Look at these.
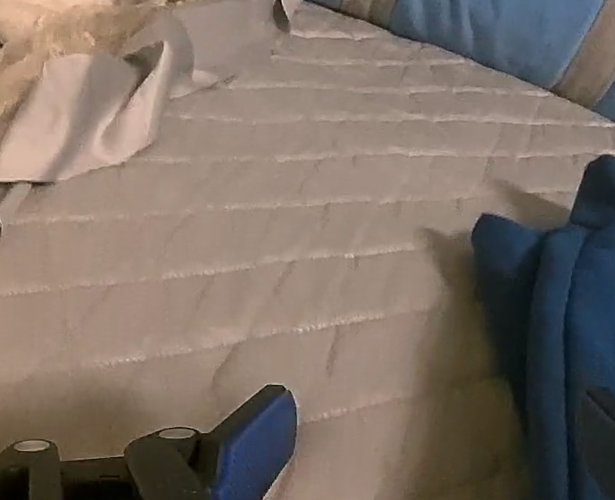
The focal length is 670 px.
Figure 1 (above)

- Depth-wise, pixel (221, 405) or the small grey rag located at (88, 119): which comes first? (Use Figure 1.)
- pixel (221, 405)
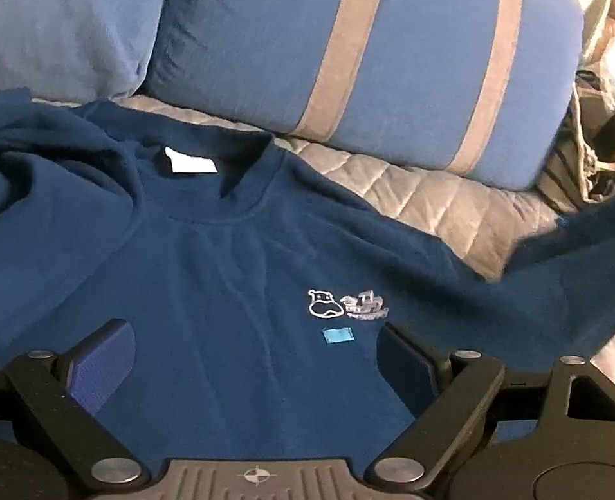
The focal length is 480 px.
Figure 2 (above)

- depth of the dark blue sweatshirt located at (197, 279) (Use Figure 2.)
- approx. 27.7 centimetres
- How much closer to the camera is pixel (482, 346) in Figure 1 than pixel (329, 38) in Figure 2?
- 17.2 centimetres
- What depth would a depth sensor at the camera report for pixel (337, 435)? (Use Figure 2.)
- approx. 23.4 centimetres
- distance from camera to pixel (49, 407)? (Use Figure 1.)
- approx. 20.5 centimetres
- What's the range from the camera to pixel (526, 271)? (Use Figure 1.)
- approx. 27.1 centimetres
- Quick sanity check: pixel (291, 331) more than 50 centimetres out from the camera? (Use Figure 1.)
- no
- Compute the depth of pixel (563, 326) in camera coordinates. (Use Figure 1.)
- approx. 22.3 centimetres
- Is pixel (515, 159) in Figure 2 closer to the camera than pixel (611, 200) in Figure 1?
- no
